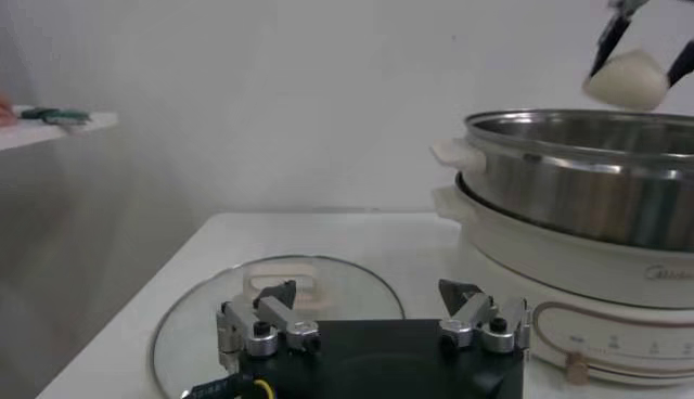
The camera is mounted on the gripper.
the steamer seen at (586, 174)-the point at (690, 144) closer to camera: steamer seen at (586, 174)
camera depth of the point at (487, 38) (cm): 61.6
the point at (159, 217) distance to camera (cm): 77.8
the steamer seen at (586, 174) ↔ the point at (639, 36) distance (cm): 51.7
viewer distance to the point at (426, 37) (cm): 62.1
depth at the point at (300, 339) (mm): 155
